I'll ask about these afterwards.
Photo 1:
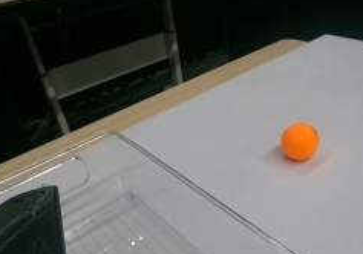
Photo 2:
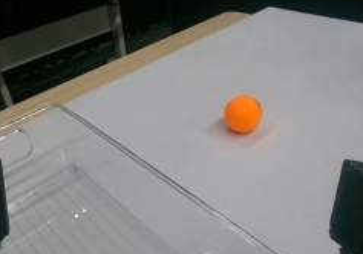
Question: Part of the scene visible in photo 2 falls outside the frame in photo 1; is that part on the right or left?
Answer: right

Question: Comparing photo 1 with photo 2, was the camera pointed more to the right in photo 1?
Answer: no

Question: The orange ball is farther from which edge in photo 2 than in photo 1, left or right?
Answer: right

